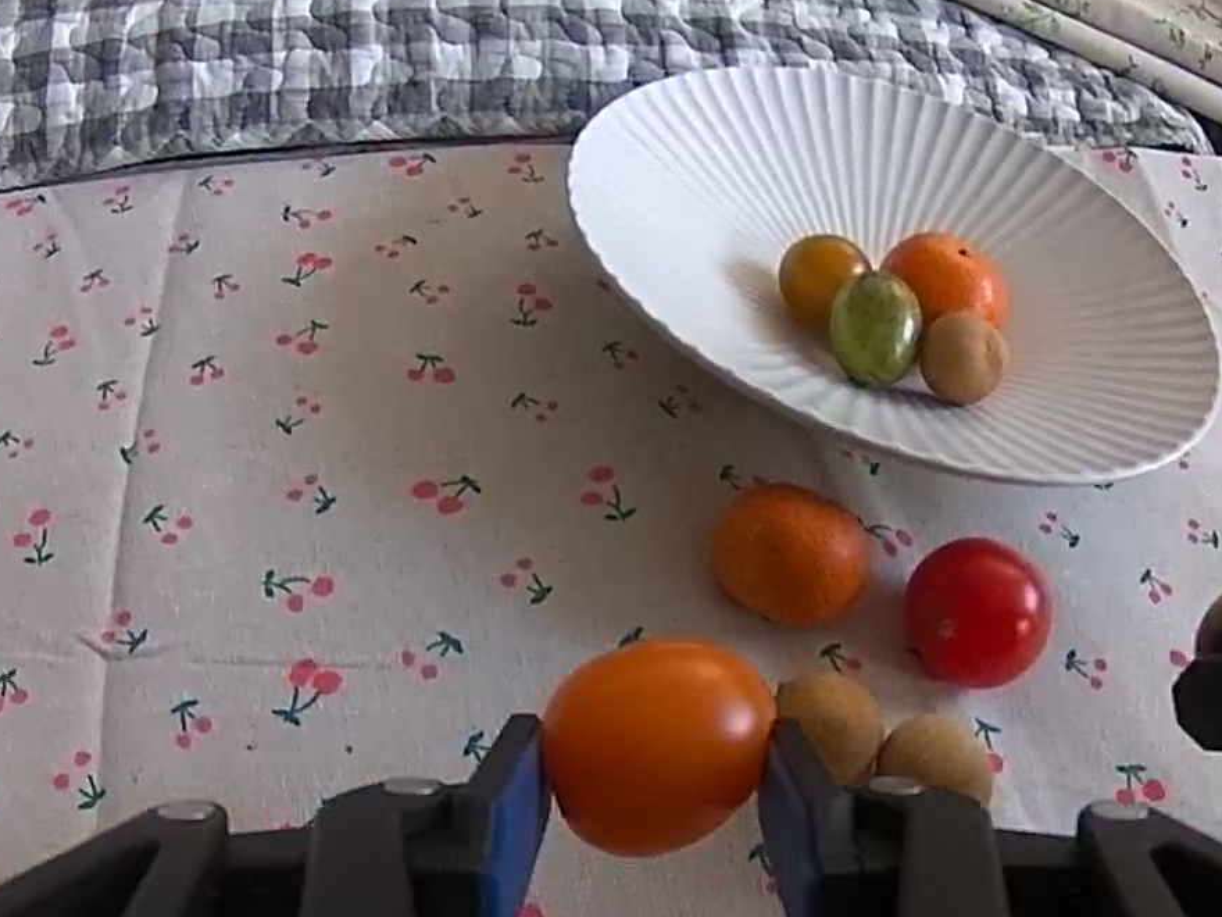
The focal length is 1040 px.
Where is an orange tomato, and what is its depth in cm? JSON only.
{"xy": [657, 731], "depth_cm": 14.3}
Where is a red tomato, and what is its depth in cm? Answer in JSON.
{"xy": [974, 606], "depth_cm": 23.5}
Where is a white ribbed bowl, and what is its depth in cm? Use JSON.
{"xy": [704, 174], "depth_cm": 34.1}
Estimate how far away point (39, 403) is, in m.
0.27
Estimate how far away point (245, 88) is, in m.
0.35
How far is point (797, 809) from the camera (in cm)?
11.9
